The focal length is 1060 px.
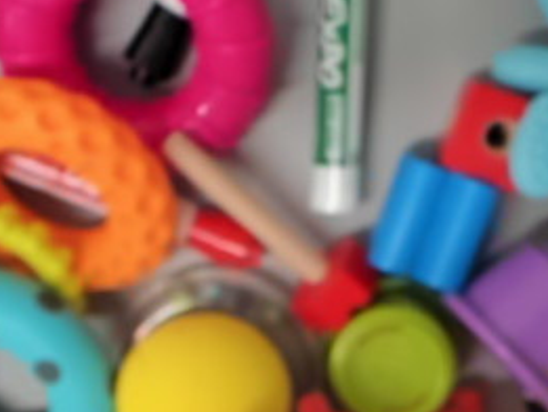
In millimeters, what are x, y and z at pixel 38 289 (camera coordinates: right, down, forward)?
(-82, 29, 378)

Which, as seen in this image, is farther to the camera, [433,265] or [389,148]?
[389,148]

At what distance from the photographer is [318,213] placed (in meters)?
0.401

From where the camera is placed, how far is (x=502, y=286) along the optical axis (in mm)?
361

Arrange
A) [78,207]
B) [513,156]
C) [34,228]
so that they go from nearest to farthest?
[513,156] → [34,228] → [78,207]

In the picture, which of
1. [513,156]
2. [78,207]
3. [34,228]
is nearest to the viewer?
[513,156]

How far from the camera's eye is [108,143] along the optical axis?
0.351 metres

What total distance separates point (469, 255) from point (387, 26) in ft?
0.285

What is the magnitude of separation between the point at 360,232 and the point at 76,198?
10.5 cm

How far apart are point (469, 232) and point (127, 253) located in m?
0.120

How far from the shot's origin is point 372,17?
38.7cm

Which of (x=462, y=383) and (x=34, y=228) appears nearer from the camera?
(x=34, y=228)

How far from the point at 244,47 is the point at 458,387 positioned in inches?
6.08

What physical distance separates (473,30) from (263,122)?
0.270ft

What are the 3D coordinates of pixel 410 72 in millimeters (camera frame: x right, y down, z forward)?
(49, -48, 389)

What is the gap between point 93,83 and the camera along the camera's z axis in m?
0.386

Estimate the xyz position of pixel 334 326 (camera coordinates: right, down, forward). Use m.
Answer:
(0.022, 0.043, 0.380)

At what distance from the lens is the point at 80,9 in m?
0.395

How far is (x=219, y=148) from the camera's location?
38.3 centimetres

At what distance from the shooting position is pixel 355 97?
380 mm

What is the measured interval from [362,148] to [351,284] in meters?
0.052

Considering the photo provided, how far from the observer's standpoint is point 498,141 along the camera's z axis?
37.5 cm

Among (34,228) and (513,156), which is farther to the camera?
(34,228)
